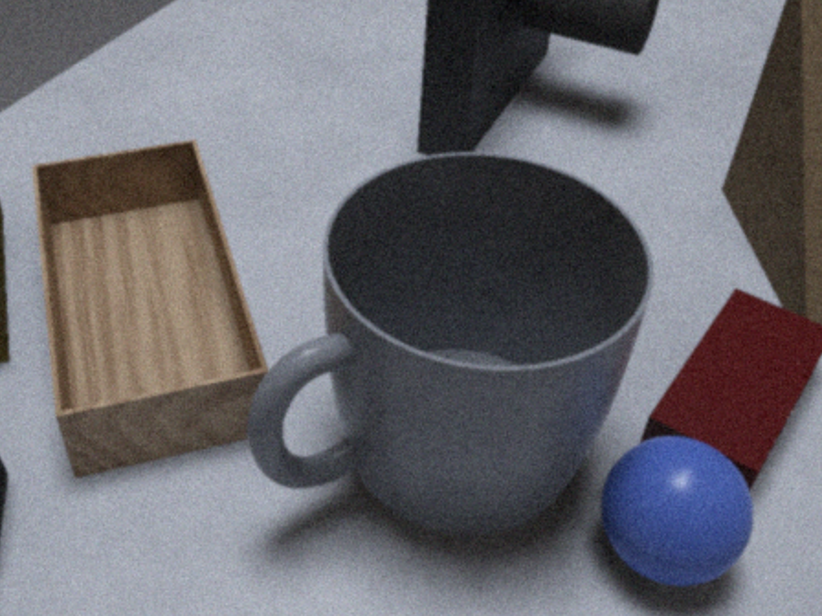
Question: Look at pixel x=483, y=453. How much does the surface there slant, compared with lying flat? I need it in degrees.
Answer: 87

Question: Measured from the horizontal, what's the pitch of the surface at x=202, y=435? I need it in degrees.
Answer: 90

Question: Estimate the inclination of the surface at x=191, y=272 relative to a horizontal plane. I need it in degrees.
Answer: 0

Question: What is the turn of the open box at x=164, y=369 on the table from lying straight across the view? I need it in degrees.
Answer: 71

